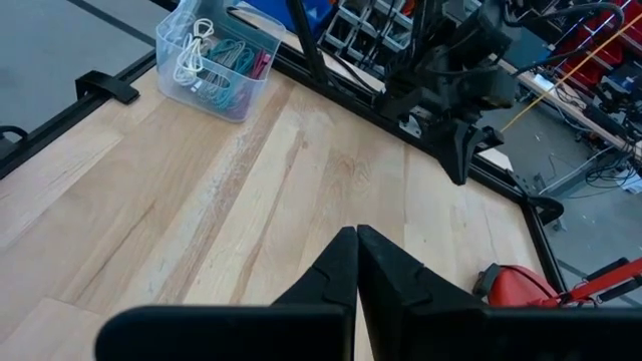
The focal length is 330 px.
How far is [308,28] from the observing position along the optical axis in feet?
1.790

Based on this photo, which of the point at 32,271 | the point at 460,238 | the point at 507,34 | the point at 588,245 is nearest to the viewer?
the point at 32,271

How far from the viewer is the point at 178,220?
13.00 inches

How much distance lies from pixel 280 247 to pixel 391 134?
36.6 centimetres

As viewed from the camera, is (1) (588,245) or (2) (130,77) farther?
(1) (588,245)

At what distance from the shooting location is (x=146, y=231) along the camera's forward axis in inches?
12.16

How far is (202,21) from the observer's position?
50.2cm

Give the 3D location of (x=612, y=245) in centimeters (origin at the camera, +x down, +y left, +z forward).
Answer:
(58.3, -271.1, 300.1)

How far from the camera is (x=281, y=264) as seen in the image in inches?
13.89

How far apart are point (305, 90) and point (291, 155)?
0.587 feet

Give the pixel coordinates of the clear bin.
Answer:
(216, 55)

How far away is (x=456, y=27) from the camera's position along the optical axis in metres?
0.437

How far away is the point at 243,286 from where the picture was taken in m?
0.319

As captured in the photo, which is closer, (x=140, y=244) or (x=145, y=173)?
(x=140, y=244)

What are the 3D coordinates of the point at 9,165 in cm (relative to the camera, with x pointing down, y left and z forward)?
(-1.5, 28.2, 28.9)

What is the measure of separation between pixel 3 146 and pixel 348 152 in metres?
0.412

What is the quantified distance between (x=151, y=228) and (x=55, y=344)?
112 mm

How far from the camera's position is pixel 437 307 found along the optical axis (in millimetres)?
56
